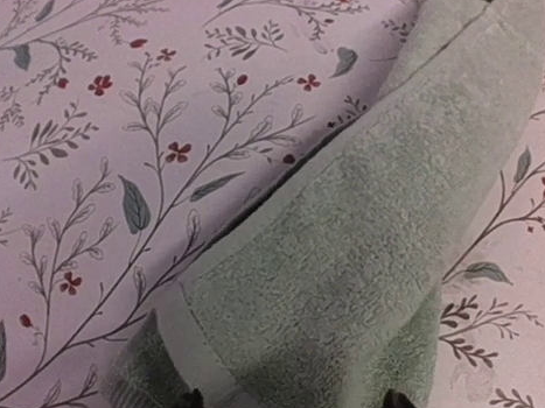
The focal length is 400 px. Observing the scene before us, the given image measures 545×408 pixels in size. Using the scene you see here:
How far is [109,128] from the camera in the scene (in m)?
0.213

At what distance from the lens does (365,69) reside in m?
0.223

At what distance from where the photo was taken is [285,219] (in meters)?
0.146

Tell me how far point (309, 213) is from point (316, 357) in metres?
0.052

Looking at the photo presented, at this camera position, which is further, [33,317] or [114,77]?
[114,77]

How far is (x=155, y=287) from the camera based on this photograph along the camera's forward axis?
0.576 ft

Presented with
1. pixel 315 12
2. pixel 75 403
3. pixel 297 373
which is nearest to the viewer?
pixel 297 373

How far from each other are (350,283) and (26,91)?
0.797ft

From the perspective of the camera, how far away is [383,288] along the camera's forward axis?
13.4cm

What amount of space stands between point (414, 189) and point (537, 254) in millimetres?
94

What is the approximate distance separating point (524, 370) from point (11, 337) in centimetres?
25.4

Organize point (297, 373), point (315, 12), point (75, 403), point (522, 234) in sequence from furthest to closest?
point (315, 12) → point (522, 234) → point (75, 403) → point (297, 373)

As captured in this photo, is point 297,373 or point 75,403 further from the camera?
point 75,403

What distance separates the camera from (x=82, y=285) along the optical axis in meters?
0.177

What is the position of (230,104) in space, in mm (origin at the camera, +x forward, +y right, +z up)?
(215, -23, 55)

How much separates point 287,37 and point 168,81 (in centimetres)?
7.8

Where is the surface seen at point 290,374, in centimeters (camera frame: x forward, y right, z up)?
(13.3, 0.6, -6.1)

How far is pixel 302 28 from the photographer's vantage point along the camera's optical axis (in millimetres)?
239

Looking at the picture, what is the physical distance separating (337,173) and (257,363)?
0.250 ft

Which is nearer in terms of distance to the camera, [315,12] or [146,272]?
[146,272]

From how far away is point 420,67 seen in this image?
0.165m

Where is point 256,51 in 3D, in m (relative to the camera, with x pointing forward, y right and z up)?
(0.231, -0.011, 0.093)

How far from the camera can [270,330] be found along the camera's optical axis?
13.8cm
